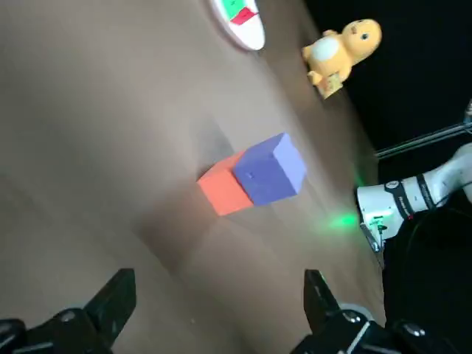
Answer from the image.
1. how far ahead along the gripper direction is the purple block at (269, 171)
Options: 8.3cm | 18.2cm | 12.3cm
18.2cm
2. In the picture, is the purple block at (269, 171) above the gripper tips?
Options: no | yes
yes
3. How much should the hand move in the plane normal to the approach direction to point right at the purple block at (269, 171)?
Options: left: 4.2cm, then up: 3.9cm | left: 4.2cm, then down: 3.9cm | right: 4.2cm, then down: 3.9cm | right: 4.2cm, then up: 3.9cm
right: 4.2cm, then up: 3.9cm
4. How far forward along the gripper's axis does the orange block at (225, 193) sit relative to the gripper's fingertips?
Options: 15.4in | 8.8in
8.8in
